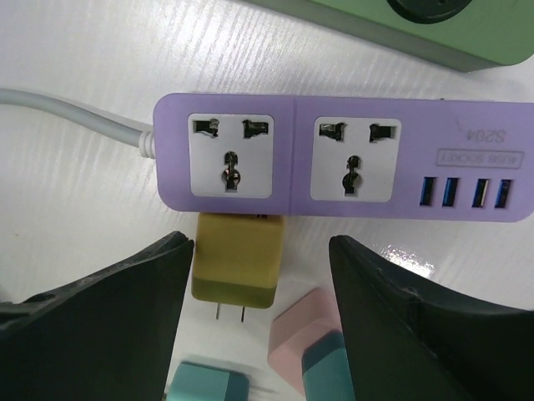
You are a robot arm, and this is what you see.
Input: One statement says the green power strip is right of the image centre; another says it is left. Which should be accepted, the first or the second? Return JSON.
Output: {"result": "the first"}
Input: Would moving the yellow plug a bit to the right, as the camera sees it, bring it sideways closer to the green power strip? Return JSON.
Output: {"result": "yes"}
